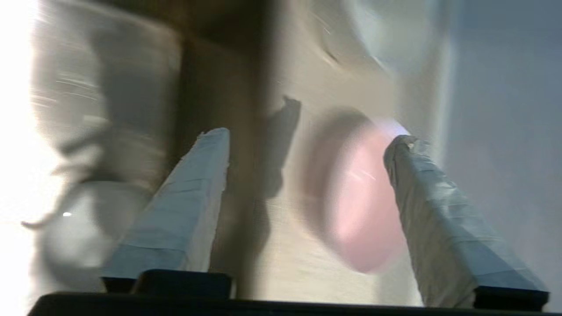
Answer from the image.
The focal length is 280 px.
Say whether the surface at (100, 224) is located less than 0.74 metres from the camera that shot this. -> yes
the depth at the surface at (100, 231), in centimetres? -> 32.1 centimetres
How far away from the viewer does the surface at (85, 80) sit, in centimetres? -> 32.1 centimetres
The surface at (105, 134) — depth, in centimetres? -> 33.2 centimetres
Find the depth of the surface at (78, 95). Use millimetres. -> 318 millimetres
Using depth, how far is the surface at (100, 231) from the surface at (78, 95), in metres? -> 0.158 metres
